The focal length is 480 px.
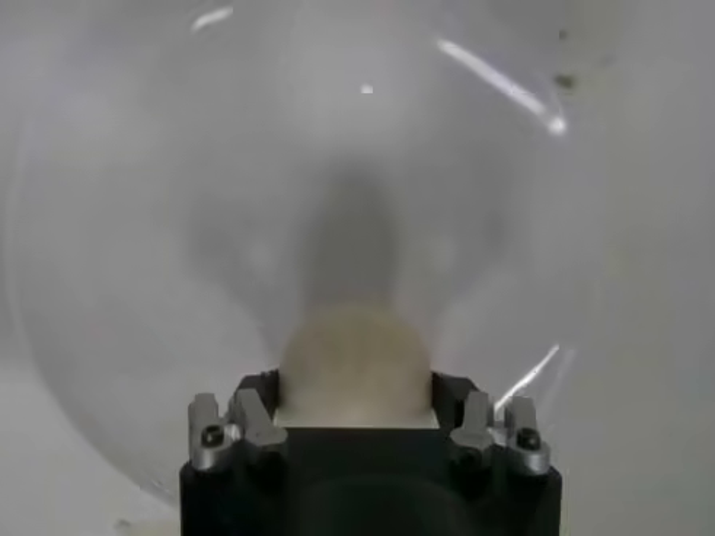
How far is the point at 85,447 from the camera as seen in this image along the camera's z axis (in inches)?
9.61

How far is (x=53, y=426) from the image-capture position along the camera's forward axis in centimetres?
24.2

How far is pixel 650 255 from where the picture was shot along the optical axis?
0.294m

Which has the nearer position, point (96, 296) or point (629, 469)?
point (96, 296)

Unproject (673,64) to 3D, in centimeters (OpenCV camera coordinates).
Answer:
(19.1, -12.3, 29.8)

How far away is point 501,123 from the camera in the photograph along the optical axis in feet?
0.910

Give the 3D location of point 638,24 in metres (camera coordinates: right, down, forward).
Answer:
(0.169, -0.147, 0.296)

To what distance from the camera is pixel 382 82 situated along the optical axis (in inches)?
10.53

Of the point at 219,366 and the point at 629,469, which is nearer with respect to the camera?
the point at 219,366

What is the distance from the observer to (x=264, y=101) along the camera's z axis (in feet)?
0.848

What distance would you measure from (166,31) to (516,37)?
7.51 inches

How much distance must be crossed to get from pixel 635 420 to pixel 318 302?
203mm

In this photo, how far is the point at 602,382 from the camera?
0.946ft

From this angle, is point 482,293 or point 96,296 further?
point 482,293

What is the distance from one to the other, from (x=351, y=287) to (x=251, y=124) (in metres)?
0.105

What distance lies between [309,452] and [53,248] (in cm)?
17.9

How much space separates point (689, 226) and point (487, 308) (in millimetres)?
137

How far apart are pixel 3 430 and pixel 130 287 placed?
10.0cm

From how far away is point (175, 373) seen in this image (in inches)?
9.86

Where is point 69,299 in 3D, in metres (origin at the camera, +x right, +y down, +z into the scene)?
(-0.150, 0.016, 0.239)

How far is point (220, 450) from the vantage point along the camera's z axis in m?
0.139
